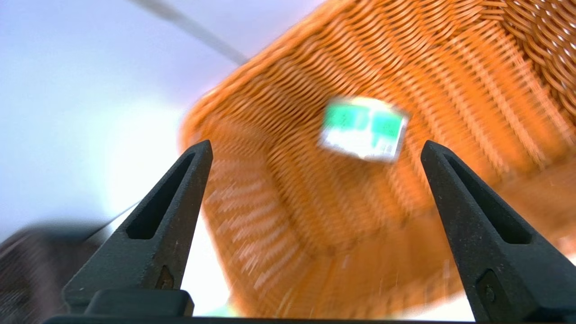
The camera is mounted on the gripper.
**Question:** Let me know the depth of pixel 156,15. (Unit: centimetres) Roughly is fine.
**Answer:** 16 cm

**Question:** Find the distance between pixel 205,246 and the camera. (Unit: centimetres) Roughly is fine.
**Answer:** 34 cm

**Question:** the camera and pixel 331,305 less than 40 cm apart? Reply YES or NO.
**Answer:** YES

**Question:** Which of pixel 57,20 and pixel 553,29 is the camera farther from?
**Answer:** pixel 553,29

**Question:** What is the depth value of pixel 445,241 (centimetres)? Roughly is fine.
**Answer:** 19 cm

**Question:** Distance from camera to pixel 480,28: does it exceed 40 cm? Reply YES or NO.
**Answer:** NO

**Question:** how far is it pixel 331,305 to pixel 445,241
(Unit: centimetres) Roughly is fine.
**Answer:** 9 cm

